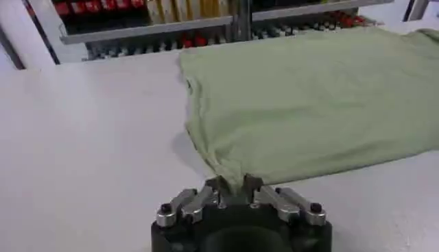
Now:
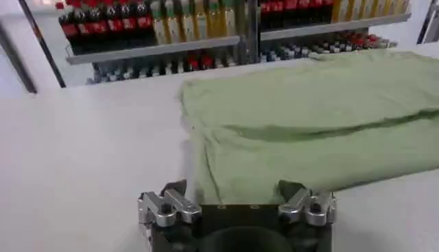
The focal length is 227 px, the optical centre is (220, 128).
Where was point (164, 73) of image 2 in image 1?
[159, 51]
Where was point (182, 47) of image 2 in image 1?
[175, 27]
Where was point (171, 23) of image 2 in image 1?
[164, 2]
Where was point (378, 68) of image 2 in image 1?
[354, 44]
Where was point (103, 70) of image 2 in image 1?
[97, 51]
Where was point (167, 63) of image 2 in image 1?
[160, 43]
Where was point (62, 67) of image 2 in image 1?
[56, 46]
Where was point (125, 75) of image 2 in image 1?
[119, 55]
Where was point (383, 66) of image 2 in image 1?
[359, 43]
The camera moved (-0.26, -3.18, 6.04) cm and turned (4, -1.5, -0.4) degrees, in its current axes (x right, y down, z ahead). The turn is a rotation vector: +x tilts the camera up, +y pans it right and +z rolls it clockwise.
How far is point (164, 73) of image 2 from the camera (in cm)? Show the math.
In image 1: (159, 51)
Lens distortion: small
With the camera's turn undone = (159, 51) rotated by (-4, 1.5, 0.4) degrees = (167, 68)
Disparity in y = 68 − 73 = -5 px, too small to triangulate
Estimated depth ≈ 128.6 cm
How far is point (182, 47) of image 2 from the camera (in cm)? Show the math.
In image 1: (175, 27)
Lens distortion: small
With the camera's turn undone = (175, 27) rotated by (-4, 1.5, 0.4) degrees = (183, 46)
Disparity in x = 183 − 182 = 1 px, too small to triangulate
Estimated depth ≈ 117.6 cm
